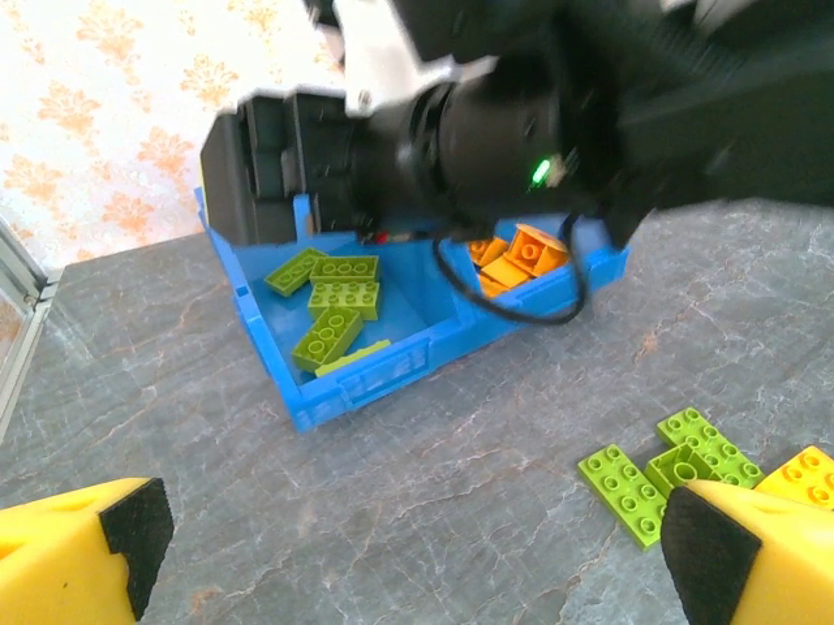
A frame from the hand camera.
The answer for where the long green brick near (357, 296) is vertically in the image relative to the lime green Lego brick near (620, 485) is up.
The translation of the small green square brick near (291, 276) that puts it where the long green brick near (357, 296) is, in camera coordinates, is 0.07m to the right, 0.02m down and 0.04m back.
to get centred horizontally in the frame, the lime green Lego brick near (620, 485) needs to go left.
Pushing the small green square brick near (291, 276) to the lime green Lego brick near (620, 485) moves it, in depth from the camera, closer
